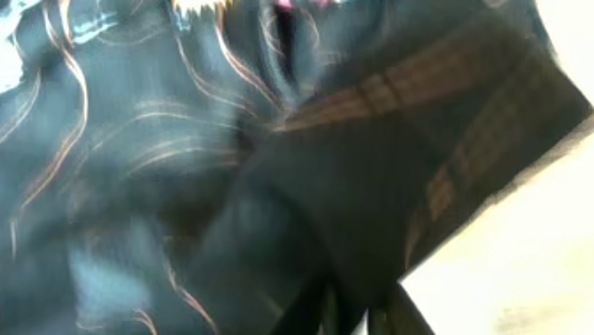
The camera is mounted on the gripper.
1. lateral offset of the black garment at [198, 81] from the gripper fingers?
A: 53 mm right
B: 53 mm left
B
2. Looking down the gripper's axis, how far ahead of the tips is the black garment at [198, 81]?
A: 65 mm
B: 110 mm
B
